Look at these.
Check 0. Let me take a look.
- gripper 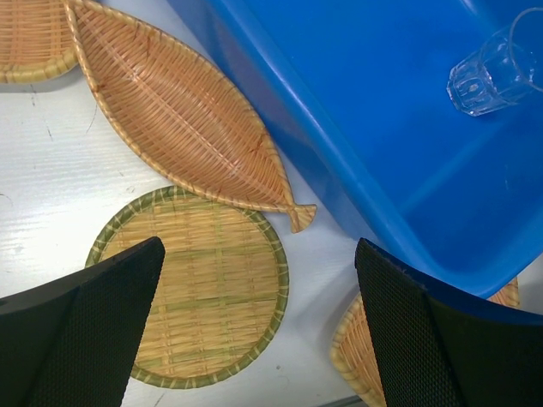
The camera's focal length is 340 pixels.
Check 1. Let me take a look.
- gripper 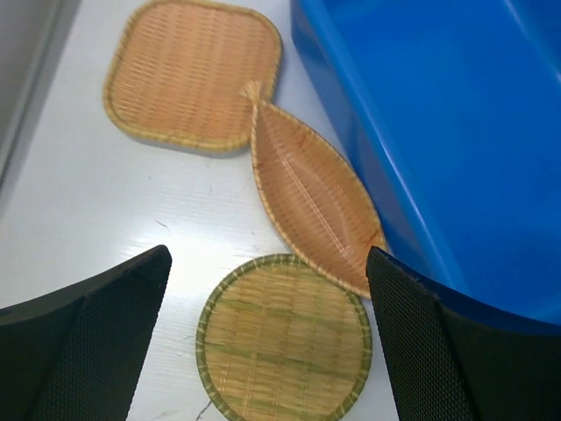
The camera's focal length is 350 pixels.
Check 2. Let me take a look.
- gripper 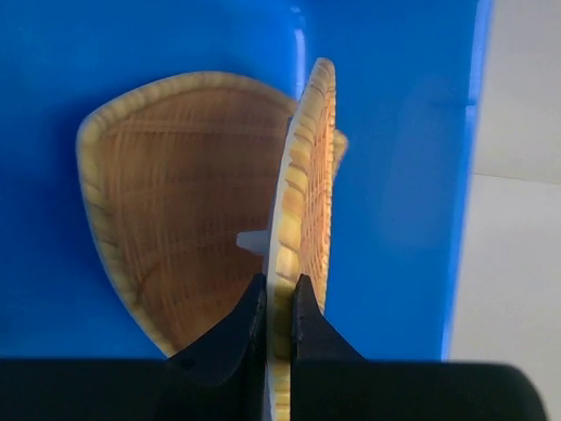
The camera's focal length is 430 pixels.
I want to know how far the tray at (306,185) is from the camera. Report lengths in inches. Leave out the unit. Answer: 5.2
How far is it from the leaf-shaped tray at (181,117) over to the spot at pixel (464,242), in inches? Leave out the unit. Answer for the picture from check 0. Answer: 10.5
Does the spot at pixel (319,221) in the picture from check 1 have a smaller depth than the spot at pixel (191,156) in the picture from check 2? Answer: no
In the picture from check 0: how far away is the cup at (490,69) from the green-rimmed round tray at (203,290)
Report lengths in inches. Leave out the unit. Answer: 14.2
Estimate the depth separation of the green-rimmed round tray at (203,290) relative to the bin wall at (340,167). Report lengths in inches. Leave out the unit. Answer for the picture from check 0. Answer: 4.0
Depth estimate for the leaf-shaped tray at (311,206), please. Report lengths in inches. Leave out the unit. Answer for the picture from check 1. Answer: 15.4
